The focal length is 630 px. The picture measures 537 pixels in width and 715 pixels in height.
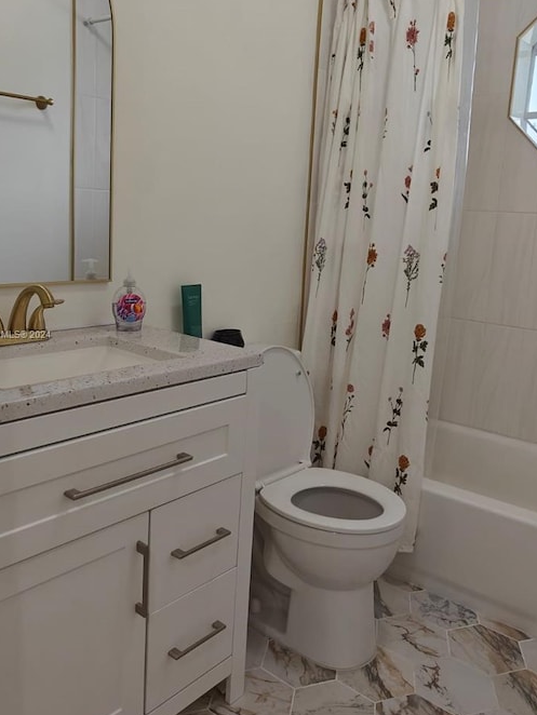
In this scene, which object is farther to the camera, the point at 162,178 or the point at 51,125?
the point at 162,178

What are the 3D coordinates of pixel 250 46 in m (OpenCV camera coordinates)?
(-0.06, -0.98, 1.96)

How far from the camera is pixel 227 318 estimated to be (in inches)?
82.4

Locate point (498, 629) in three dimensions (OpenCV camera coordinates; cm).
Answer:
(73, 87, 207)

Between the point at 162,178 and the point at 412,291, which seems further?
the point at 412,291

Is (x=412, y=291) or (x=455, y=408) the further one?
(x=455, y=408)

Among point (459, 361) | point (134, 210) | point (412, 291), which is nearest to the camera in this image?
point (134, 210)

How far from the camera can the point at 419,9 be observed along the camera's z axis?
2003 millimetres

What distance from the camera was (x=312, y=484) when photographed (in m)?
2.01

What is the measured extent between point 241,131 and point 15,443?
4.38 ft

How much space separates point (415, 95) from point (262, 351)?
996mm

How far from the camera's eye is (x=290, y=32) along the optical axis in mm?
2092

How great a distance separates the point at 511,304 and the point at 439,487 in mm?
878

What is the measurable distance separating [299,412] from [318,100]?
1.12 metres

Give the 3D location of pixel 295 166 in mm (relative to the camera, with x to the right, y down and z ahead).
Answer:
(96, -681, 2237)

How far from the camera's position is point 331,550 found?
174 cm

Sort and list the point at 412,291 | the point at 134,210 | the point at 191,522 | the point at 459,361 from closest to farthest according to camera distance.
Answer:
the point at 191,522 → the point at 134,210 → the point at 412,291 → the point at 459,361

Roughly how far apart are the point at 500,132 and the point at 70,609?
235 cm

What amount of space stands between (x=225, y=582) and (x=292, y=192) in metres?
1.34

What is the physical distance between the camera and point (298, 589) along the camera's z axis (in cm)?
188

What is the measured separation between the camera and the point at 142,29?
1637mm

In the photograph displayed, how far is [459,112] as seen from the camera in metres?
1.97

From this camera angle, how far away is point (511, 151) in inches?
99.9
